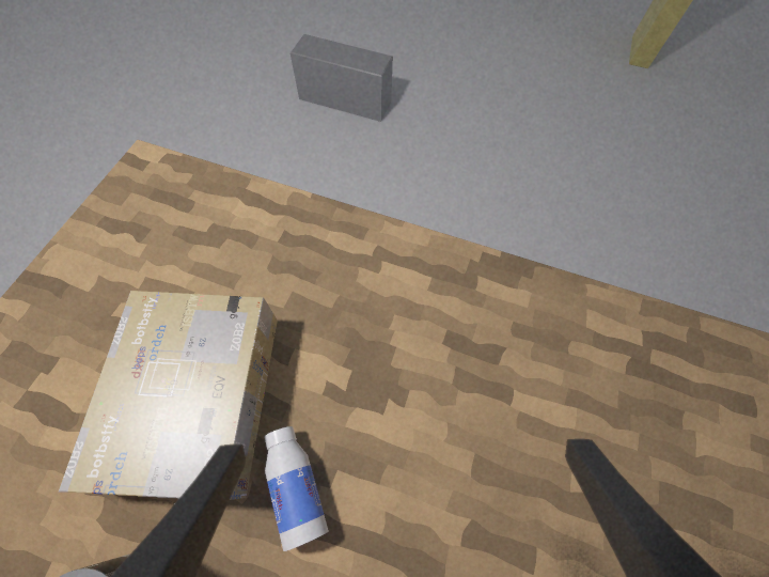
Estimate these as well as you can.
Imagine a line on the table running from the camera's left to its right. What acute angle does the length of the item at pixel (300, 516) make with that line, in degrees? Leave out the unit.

69

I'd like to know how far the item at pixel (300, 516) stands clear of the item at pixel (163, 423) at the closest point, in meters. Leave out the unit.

0.014

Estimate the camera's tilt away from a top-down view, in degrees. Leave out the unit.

26

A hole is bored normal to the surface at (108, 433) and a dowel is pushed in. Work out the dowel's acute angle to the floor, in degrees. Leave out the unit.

90

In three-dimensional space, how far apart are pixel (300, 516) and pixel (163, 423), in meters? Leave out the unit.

0.154

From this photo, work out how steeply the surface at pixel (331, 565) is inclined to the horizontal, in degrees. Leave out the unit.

0

